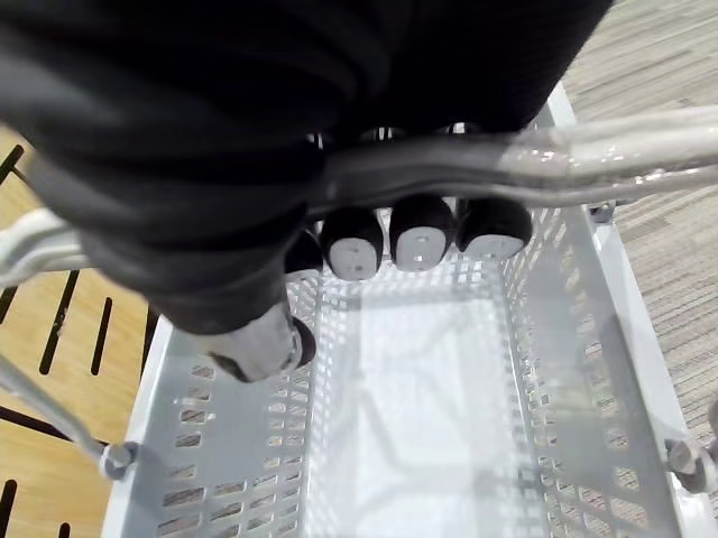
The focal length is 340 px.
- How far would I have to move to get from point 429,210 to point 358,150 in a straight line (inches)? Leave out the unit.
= 0.9
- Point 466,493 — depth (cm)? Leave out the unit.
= 30.1
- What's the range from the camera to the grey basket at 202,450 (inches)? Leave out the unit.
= 8.0
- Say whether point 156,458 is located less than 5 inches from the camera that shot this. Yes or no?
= No.
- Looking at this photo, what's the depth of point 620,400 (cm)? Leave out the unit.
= 15.0
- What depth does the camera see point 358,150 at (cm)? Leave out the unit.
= 7.8
